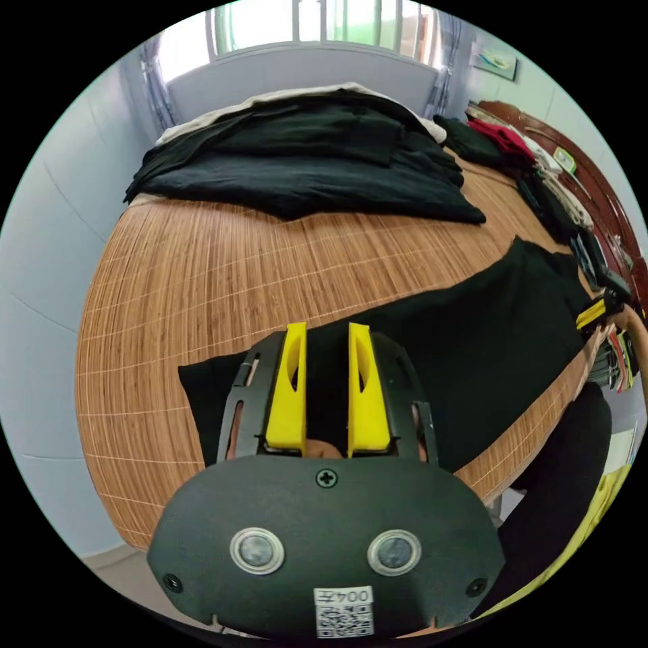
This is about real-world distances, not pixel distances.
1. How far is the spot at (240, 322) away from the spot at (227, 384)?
Roughly 9.2 centimetres.
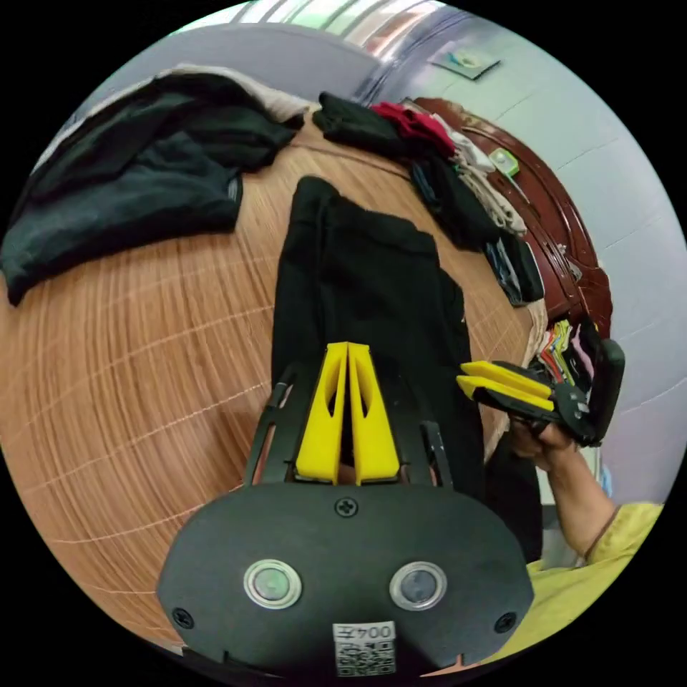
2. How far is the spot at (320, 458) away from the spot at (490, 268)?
Roughly 101.1 centimetres.
